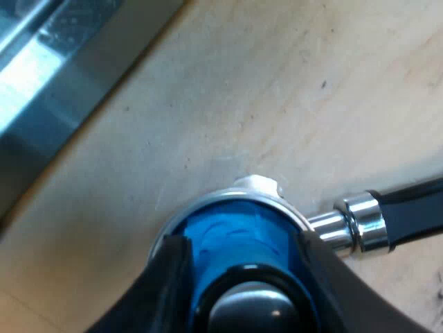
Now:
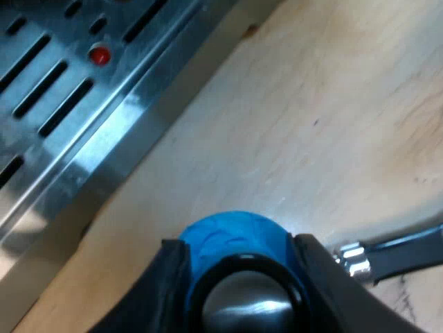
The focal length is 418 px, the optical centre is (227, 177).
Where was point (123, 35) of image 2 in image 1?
out of view
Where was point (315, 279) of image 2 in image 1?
on the gripper
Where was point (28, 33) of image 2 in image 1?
out of view
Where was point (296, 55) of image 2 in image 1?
out of view
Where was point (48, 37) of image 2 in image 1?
out of view
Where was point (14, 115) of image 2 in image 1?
out of view
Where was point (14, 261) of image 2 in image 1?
out of view
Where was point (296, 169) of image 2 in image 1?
[297, 118]
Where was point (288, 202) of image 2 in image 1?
[286, 166]
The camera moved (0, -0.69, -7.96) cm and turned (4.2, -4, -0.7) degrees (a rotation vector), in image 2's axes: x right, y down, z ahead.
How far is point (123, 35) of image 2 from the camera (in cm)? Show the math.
Match in image 1: out of view, so can't triangulate
Depth by eye ≈ 20.7 cm
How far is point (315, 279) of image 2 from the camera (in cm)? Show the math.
Match in image 1: it moves with the camera, so can't triangulate
Depth by eye ≈ 9.2 cm
